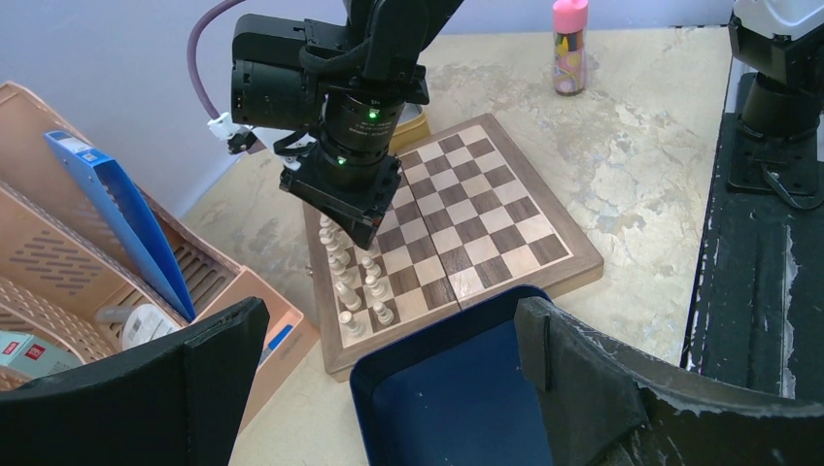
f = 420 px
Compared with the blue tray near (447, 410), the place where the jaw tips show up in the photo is higher.
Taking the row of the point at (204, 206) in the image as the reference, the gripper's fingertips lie below it.
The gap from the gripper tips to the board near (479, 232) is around 31.6 cm.
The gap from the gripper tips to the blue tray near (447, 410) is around 25.5 cm.
